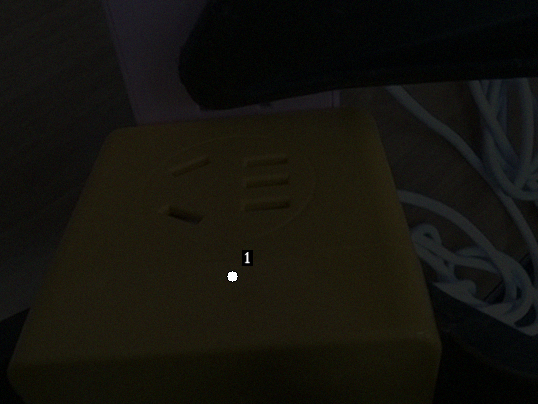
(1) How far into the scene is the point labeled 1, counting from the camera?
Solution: Around 7.9 cm.
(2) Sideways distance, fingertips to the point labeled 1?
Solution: 0.2 cm to the left to line up with the point labeled 1.
